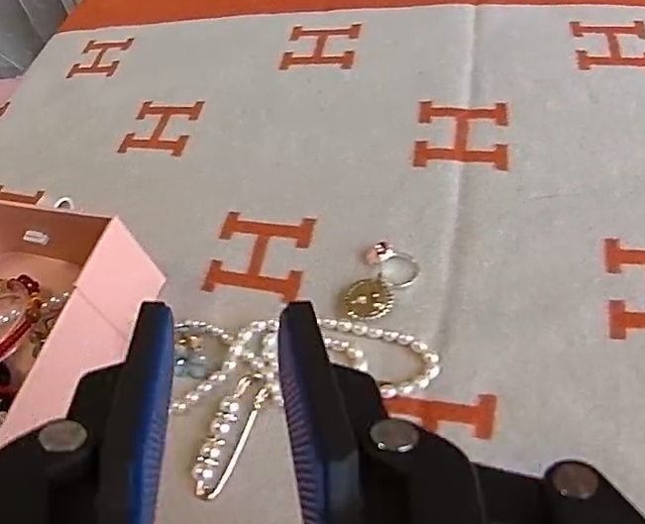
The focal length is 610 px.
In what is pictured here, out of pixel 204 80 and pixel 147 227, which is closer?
pixel 147 227

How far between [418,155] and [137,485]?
0.232 m

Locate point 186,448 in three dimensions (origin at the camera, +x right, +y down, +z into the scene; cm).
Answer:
(-5.0, 7.4, 22.6)

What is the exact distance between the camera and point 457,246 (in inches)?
9.83

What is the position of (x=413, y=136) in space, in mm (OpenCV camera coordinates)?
(45, -60, 289)

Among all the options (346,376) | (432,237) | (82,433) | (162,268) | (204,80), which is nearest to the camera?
(82,433)

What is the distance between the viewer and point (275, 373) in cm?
23.5

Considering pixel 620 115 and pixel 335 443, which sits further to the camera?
pixel 620 115

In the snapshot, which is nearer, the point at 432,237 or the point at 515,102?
the point at 432,237

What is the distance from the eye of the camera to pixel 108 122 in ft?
1.170

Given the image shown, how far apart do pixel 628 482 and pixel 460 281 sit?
0.105 metres

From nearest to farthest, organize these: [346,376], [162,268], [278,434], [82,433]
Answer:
[82,433], [346,376], [278,434], [162,268]

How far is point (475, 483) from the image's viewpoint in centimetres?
7.7

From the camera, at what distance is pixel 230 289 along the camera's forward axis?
0.264 meters

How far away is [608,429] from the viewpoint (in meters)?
0.192

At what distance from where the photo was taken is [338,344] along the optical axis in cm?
23.5

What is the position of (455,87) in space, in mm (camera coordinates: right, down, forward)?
(71, -88, 300)

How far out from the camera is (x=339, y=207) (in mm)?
276

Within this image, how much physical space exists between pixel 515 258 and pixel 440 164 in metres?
0.061

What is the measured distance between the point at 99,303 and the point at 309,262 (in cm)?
9.0

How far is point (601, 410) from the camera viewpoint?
0.196 m

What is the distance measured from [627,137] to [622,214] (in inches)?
1.78

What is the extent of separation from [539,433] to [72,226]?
0.688 ft
